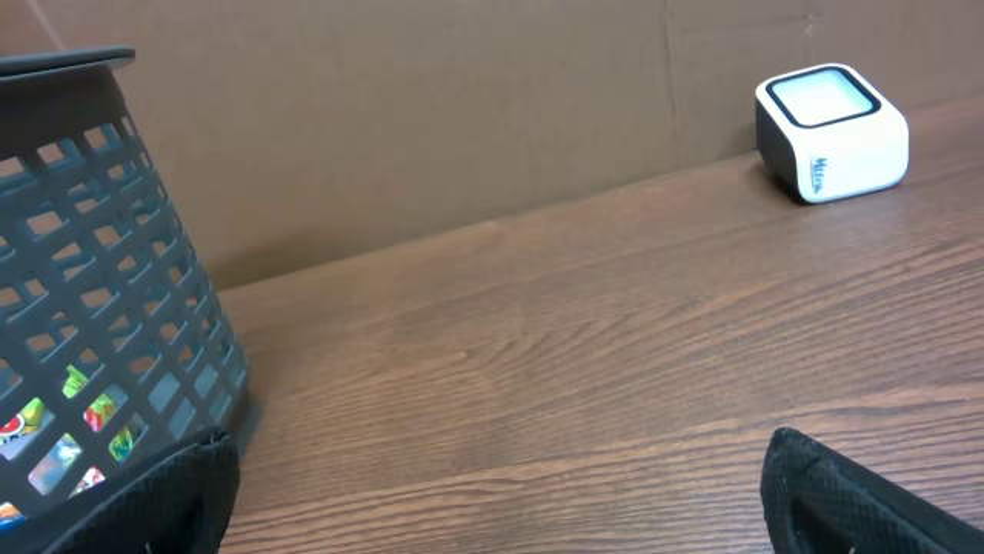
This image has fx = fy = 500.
Q: How far ahead of the fingertips is the grey basket @ (106, 293), measured along the gripper's pointing direction?
A: 18.4 cm
Q: Relative to my fingertips, how far to the side is the grey basket @ (106, 293)?
A: 22.5 cm to the left
